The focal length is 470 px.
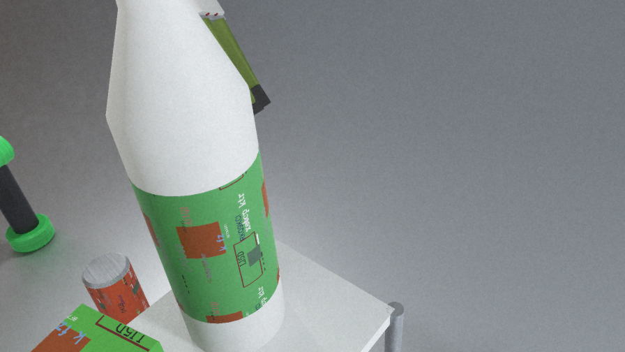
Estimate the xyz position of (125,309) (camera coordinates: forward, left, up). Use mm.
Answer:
(681, 271, -193)

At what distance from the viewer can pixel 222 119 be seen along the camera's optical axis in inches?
9.08

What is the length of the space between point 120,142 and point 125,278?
0.487 m

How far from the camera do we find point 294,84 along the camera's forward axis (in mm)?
1356

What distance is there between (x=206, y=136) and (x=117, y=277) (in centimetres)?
50.3

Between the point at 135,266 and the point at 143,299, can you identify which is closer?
the point at 143,299

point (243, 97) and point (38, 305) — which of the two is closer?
point (243, 97)

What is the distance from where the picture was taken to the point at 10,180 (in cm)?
81.6

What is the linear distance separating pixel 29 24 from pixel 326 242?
1817mm

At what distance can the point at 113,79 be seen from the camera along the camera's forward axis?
0.227 m

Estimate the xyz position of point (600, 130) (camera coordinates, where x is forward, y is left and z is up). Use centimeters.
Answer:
(106.6, -65.6, 10.4)

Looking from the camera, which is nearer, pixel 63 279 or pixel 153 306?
pixel 153 306

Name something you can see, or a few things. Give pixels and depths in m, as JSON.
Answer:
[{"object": "can", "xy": [114, 287], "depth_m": 0.651}]

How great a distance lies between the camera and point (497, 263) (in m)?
0.780

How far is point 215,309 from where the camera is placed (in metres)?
0.302

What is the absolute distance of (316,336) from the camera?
1.126ft

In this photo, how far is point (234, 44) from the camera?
59.8 cm

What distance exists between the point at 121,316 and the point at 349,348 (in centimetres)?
47.1
